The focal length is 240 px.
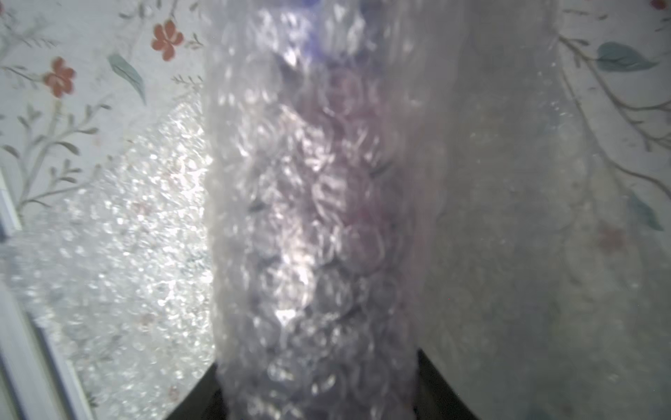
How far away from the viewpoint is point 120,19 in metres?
0.127

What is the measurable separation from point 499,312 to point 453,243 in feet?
0.153

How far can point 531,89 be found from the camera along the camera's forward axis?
0.423 feet

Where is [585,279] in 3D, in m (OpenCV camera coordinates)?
(0.149, 0.039, 0.134)

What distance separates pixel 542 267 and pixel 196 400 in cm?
17.4

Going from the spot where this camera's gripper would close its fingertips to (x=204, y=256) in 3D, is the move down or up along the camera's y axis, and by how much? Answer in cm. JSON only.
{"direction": "up", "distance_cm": 2.4}

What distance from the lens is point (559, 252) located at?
0.438 ft

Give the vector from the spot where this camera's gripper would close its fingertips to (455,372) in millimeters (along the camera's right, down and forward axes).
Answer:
(75, 40, 42)

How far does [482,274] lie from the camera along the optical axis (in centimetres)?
13.4

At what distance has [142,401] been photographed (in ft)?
0.458

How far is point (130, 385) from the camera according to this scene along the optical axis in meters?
0.139

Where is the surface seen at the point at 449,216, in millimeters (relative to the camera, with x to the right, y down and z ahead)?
(70, 5, 133)

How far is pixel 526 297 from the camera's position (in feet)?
0.443

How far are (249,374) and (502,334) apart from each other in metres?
0.146

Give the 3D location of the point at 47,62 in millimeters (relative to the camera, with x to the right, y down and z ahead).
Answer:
(-152, -73, 128)

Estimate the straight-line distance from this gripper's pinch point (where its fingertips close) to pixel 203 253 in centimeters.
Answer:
8.4

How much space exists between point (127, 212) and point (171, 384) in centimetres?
9.7

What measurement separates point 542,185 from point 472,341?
9.2 centimetres

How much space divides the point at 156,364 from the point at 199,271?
5.9cm

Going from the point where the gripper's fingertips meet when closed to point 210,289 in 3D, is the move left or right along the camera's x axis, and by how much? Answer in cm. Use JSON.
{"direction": "left", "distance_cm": 6.6}

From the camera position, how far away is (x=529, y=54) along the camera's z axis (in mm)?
128

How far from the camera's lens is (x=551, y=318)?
0.445ft
